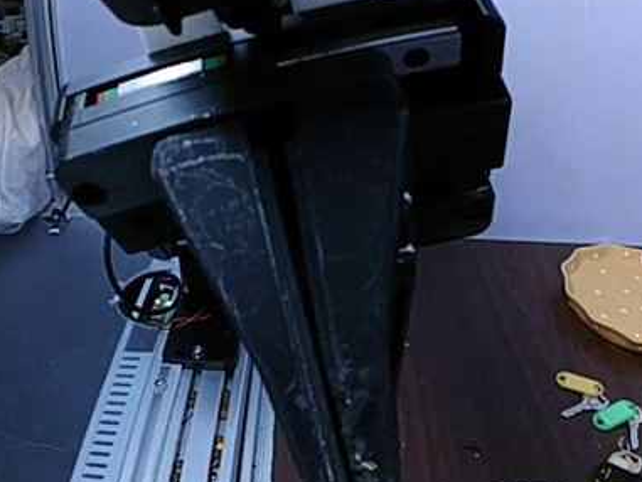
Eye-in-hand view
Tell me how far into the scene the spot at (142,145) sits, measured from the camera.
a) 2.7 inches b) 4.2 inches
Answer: b
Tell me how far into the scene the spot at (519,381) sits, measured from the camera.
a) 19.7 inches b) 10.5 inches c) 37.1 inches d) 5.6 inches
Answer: a
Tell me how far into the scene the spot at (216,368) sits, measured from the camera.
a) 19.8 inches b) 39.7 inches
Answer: a
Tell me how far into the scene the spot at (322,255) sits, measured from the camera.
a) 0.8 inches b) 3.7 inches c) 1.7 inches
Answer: b
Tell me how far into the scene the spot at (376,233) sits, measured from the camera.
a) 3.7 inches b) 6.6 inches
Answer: a
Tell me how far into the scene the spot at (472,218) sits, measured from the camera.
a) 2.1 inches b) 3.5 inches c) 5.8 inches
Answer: c
